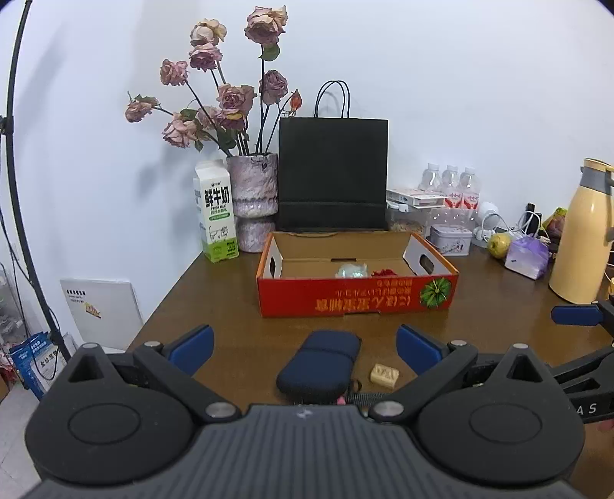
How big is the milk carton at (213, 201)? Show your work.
Physical size ≈ 23.4 cm
Endpoints: (209, 160), (220, 260)
Apparent size = √((220 - 209)² + (260 - 160)²) = 101 px
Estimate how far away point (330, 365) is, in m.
0.288
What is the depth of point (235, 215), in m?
0.664
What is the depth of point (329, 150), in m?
0.617
